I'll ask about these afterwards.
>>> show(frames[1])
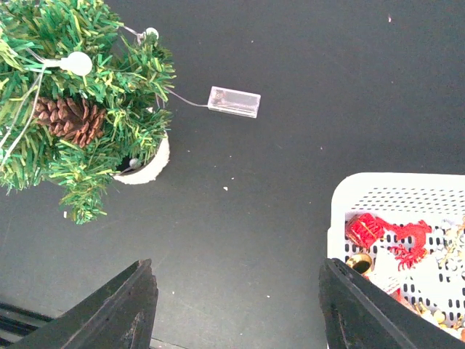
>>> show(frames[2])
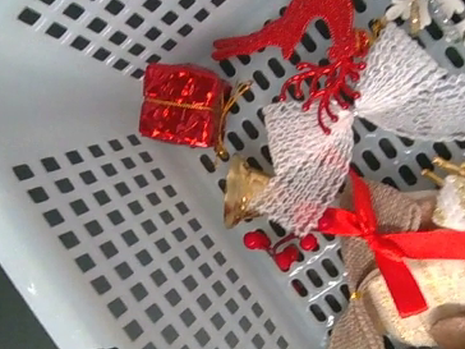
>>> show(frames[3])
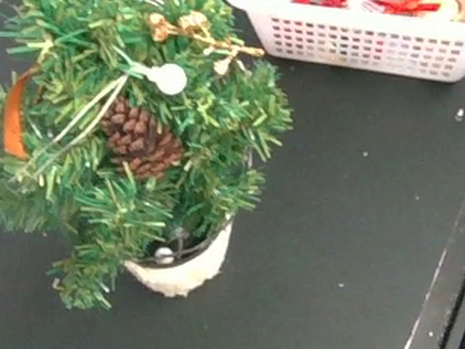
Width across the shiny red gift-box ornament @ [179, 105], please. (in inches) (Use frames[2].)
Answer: 1.5 inches.
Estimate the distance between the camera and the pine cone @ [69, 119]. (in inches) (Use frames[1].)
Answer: 8.1 inches.
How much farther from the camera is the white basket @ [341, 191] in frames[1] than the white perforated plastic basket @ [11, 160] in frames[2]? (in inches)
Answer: 4.8 inches.
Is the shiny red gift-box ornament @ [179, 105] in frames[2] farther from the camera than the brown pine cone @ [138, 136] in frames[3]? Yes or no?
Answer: No.
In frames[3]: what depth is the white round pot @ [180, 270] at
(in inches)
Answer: 17.5 inches.
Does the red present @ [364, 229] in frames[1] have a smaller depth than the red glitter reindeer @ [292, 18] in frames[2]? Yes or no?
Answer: No.
